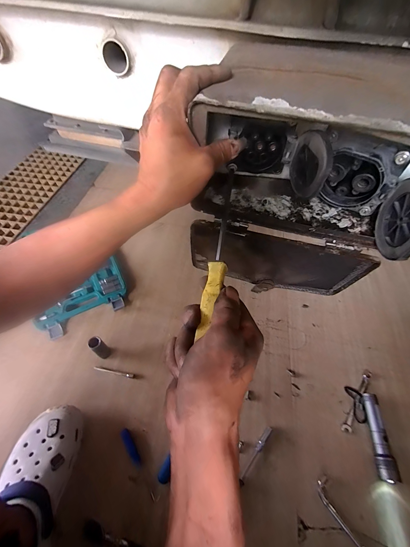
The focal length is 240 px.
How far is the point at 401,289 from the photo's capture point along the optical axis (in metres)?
0.681

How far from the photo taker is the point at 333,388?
21.29 inches

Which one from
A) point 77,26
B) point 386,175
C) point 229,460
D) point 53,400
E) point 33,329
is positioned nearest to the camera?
point 229,460

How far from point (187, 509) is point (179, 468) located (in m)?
0.023

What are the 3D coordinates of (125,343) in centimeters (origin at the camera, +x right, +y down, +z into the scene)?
(-19.9, 17.4, 60.0)

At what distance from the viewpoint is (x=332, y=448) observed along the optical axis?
46.5 centimetres

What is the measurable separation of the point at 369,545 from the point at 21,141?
1736 millimetres

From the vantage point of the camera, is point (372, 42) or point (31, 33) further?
point (31, 33)

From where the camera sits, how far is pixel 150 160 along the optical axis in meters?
0.231

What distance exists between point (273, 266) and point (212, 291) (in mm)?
143

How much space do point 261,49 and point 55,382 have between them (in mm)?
720

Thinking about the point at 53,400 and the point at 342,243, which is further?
the point at 53,400

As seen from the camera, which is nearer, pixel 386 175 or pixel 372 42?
pixel 386 175

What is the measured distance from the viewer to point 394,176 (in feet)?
0.820

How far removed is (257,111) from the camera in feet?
0.657

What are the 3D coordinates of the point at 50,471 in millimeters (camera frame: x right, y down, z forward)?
(-260, 334, 405)

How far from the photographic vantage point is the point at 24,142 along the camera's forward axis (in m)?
1.143

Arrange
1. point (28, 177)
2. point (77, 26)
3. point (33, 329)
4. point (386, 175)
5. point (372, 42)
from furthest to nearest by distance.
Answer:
1. point (28, 177)
2. point (33, 329)
3. point (77, 26)
4. point (372, 42)
5. point (386, 175)

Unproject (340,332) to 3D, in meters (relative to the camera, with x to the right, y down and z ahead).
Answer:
(0.352, 0.152, 0.619)

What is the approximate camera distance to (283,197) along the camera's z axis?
0.327 m

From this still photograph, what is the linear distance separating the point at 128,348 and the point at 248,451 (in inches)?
13.43

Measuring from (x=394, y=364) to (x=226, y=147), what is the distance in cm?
63.0

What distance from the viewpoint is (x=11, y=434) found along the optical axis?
48.2cm
